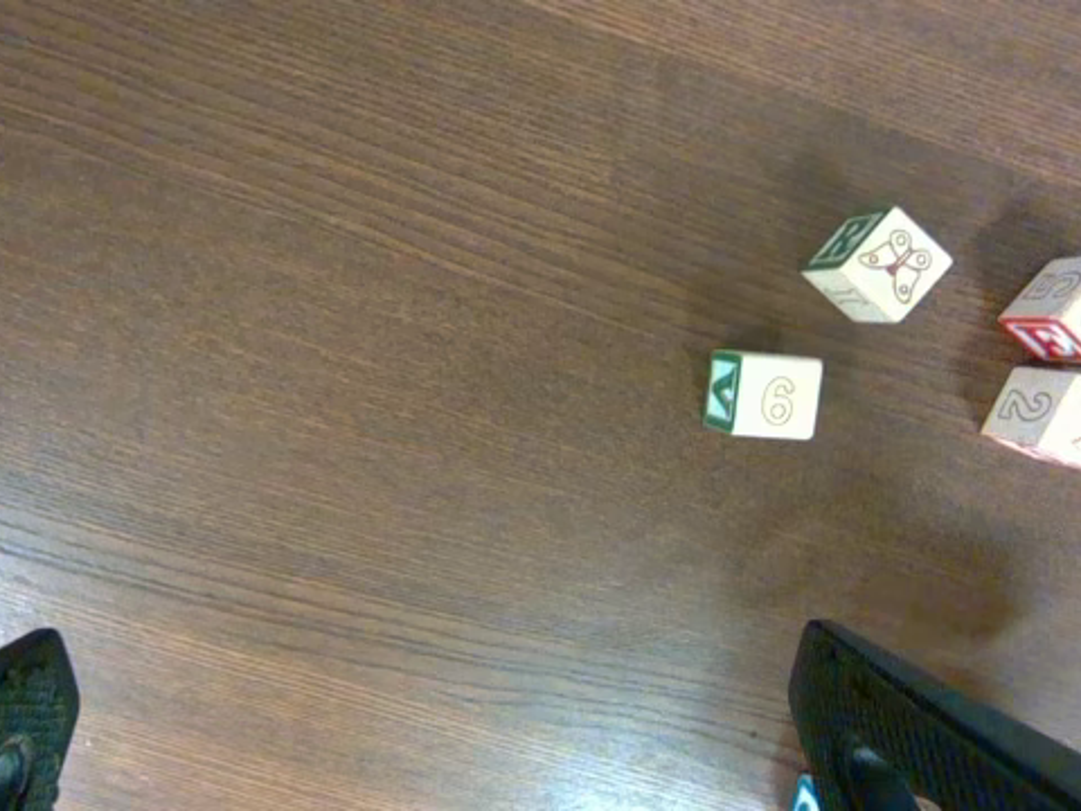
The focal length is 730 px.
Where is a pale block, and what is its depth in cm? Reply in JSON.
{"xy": [1059, 417], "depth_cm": 27.2}
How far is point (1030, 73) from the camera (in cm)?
28.7
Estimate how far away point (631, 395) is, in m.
0.298
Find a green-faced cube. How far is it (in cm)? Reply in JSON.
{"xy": [874, 269], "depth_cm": 26.1}
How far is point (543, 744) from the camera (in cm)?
31.5
